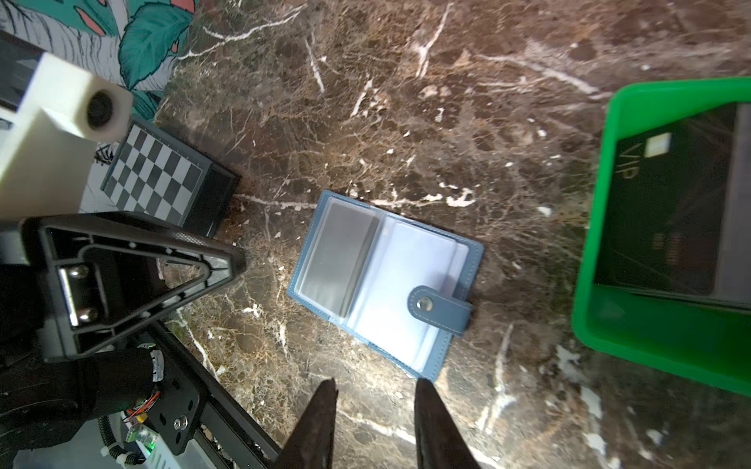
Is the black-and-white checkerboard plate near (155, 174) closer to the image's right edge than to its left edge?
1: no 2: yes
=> 1
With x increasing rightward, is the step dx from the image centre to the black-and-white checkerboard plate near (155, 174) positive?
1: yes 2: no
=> 2
